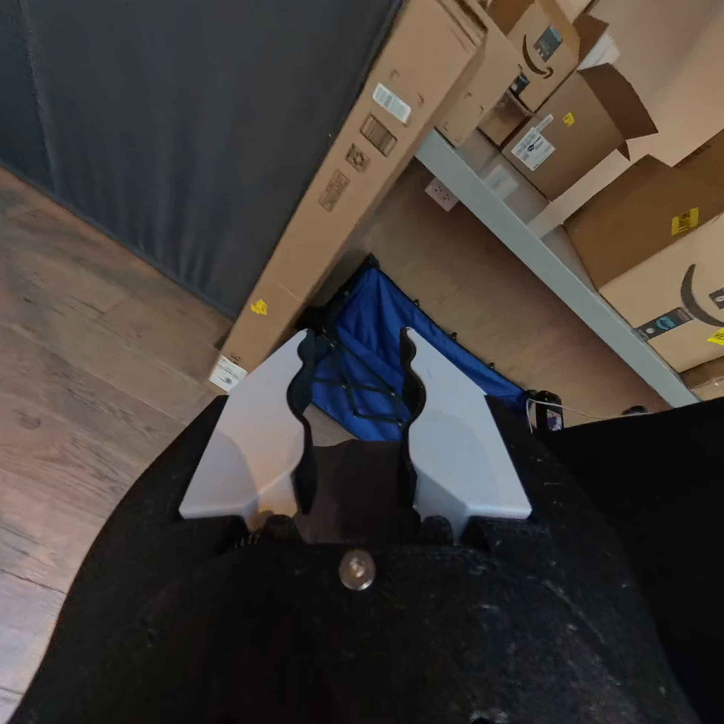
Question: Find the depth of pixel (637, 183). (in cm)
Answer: approx. 105.6 cm

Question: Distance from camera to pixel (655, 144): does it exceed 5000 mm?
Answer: no

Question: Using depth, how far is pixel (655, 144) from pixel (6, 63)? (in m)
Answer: approx. 3.497 m

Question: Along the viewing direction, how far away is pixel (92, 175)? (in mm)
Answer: approx. 1052 mm

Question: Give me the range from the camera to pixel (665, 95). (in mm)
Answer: approx. 2114 mm

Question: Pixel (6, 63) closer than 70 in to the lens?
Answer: yes

